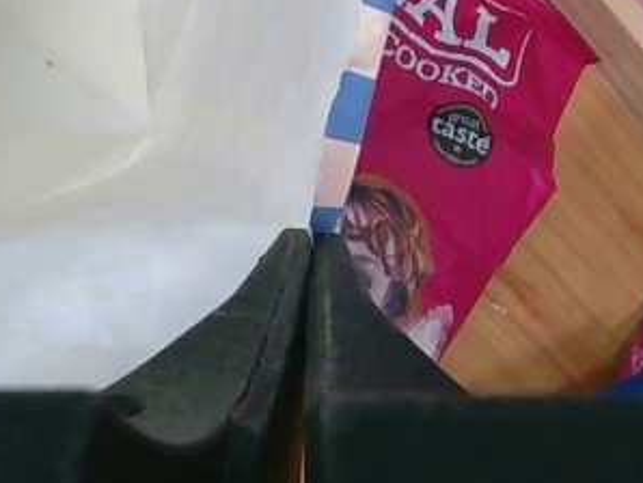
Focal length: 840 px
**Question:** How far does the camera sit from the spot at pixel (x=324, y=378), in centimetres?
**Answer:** 8.5

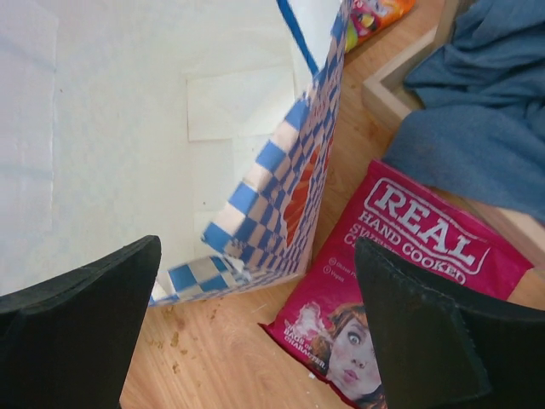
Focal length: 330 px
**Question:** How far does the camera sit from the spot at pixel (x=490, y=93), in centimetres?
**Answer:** 35.6

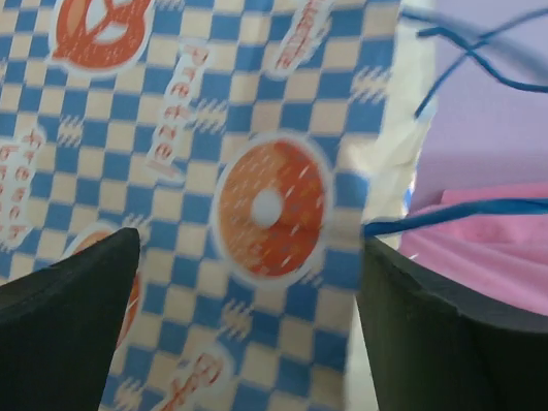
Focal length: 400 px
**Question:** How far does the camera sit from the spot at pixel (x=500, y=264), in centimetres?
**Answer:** 49.2

